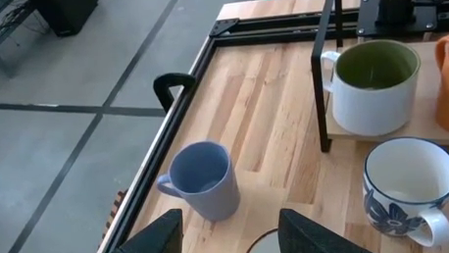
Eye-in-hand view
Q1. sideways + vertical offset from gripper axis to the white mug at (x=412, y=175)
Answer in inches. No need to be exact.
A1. The alignment correction needed for the white mug at (x=412, y=175) in the gripper's own frame is 9 inches to the right and 3 inches down.

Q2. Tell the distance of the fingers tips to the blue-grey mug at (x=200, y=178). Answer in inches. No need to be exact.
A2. The blue-grey mug at (x=200, y=178) lies roughly 15 inches from the fingertips.

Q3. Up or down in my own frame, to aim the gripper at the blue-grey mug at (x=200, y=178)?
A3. For pointing at the blue-grey mug at (x=200, y=178), the required vertical shift in the gripper's frame is down.

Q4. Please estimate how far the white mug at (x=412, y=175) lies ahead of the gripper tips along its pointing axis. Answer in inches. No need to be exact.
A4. Along the tool axis, the white mug at (x=412, y=175) sits beyond the tool tip by 9 inches.

